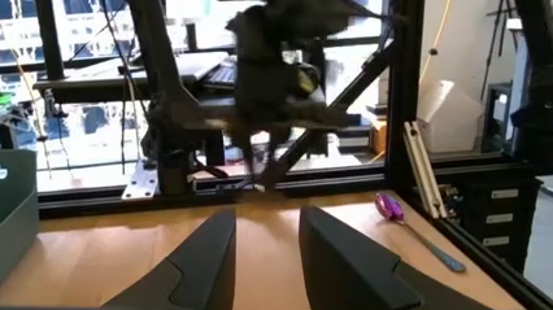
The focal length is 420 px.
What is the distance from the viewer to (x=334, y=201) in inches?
26.22

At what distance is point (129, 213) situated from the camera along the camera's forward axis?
2.067ft

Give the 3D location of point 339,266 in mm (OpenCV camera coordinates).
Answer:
(11, 20, 79)

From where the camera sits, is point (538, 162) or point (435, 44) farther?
point (435, 44)

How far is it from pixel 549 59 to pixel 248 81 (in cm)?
52.6

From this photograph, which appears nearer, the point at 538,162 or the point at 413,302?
the point at 413,302

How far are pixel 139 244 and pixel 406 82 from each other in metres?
0.45

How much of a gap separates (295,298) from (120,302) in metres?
0.41

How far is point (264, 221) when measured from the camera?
60.6 cm

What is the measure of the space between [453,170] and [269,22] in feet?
1.45

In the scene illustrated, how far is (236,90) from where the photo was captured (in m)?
0.45

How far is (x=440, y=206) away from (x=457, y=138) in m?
3.08

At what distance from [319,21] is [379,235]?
297mm

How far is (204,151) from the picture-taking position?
68.1 centimetres

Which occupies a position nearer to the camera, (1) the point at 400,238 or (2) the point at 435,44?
(1) the point at 400,238

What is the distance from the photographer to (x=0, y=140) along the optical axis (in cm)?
187.1

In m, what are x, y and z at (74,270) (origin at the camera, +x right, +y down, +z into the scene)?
(-0.246, 0.141, 0.487)

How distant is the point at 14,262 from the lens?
1.594 feet

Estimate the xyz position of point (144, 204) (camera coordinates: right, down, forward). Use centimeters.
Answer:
(-20.7, 7.7, 63.9)

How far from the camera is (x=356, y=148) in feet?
10.65

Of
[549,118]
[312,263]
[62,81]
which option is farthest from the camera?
[62,81]

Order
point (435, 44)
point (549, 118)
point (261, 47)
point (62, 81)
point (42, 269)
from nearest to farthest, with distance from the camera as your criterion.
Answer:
point (261, 47) → point (42, 269) → point (549, 118) → point (62, 81) → point (435, 44)

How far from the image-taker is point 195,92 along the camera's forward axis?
3.815ft
